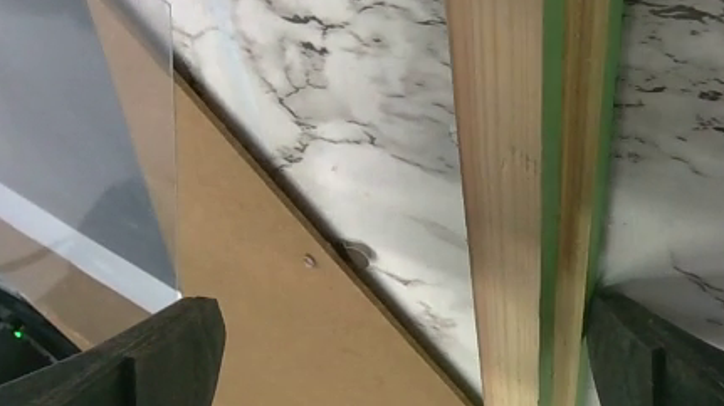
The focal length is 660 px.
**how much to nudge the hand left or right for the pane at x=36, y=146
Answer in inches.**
For the pane at x=36, y=146: 5.5 in to the left.

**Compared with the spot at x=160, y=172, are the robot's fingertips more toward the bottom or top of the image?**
The robot's fingertips are nearer the bottom of the image than the spot at x=160, y=172.

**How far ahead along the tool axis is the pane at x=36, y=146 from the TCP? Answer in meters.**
0.099 m along the approach axis.

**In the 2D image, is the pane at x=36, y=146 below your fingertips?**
No.

